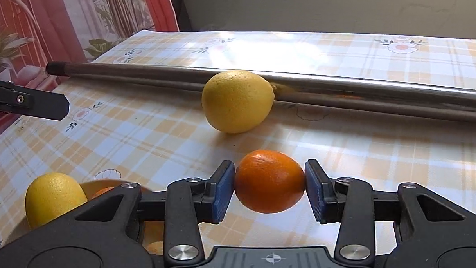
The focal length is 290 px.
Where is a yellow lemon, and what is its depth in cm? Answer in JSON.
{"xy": [236, 99], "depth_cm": 23.6}
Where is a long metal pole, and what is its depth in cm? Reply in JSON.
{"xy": [440, 102], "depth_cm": 21.0}
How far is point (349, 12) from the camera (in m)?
1.352
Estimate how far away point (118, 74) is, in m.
0.401
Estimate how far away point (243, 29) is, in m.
1.674
